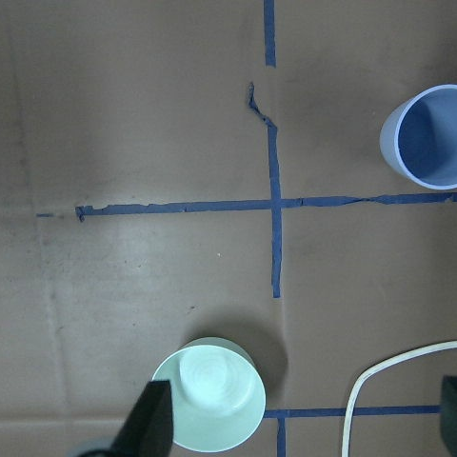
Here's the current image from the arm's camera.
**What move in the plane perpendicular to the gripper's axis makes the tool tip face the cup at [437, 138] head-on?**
Move 0.148 m right and 0.120 m up.

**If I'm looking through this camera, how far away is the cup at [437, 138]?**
0.428 m.

